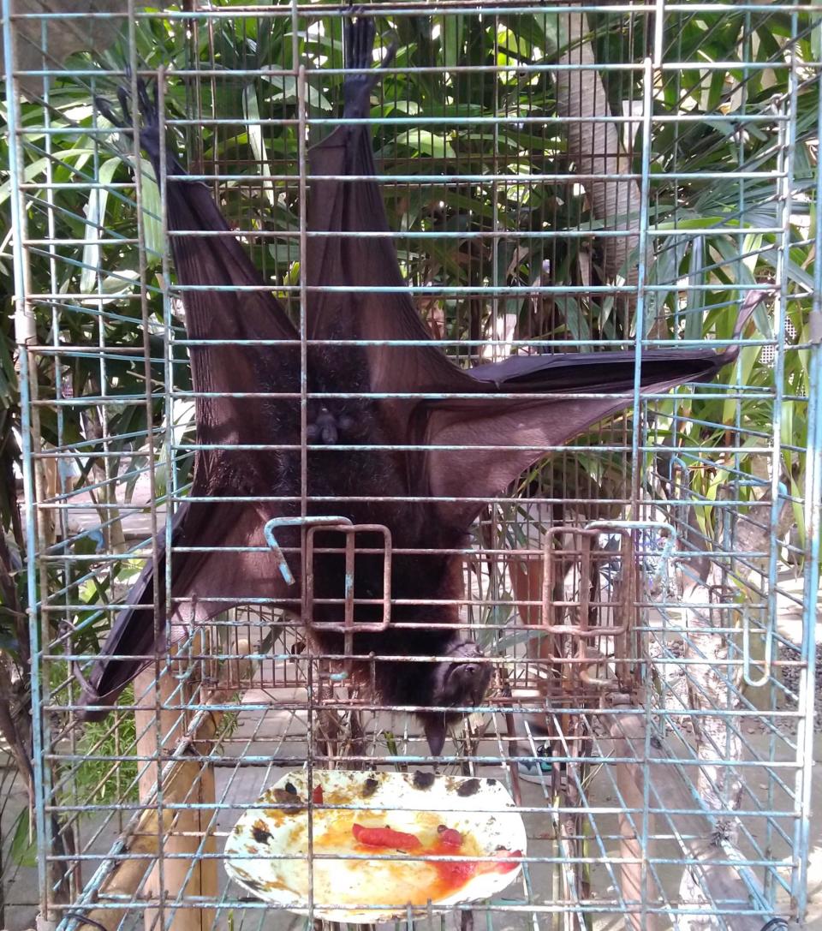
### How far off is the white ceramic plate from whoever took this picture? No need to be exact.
roughly 639 mm

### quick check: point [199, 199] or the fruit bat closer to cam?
point [199, 199]

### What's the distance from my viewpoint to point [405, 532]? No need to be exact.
roughly 783 mm

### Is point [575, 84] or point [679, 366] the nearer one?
point [679, 366]

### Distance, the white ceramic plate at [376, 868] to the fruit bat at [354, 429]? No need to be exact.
roughly 311 mm

